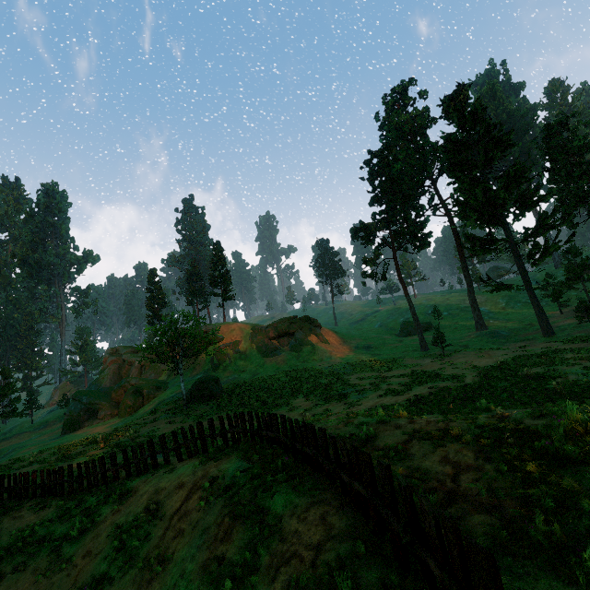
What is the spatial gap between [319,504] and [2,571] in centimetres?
1247

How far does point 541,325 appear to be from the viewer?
32281mm

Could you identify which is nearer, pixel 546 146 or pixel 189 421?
pixel 189 421

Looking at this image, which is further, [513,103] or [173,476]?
[513,103]

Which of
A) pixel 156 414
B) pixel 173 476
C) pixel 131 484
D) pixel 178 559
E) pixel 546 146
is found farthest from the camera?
pixel 546 146

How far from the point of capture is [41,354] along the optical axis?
232 ft

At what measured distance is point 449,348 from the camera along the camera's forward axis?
36.8 m

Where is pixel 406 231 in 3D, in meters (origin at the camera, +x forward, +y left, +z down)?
(42.53, -16.02, -9.10)

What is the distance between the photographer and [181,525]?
7.82m

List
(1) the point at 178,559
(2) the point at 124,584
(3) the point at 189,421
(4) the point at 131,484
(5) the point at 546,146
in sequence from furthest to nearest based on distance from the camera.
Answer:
1. (5) the point at 546,146
2. (3) the point at 189,421
3. (4) the point at 131,484
4. (2) the point at 124,584
5. (1) the point at 178,559

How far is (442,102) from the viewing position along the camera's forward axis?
3872cm

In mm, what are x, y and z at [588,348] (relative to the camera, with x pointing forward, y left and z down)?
(23891, -23779, 4293)

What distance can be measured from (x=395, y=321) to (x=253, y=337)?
33.5 m

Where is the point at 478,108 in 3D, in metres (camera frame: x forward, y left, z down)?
(35.25, -21.98, -22.31)

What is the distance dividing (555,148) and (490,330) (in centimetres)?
2325

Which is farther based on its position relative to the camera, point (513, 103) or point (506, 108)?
point (513, 103)

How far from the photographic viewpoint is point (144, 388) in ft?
133

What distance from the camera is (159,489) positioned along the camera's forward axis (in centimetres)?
1010

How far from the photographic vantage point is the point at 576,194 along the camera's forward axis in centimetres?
3372

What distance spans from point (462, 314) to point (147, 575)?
60.1m

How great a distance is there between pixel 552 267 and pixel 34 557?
280ft

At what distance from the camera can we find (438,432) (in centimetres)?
771

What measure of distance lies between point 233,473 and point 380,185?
42345 millimetres
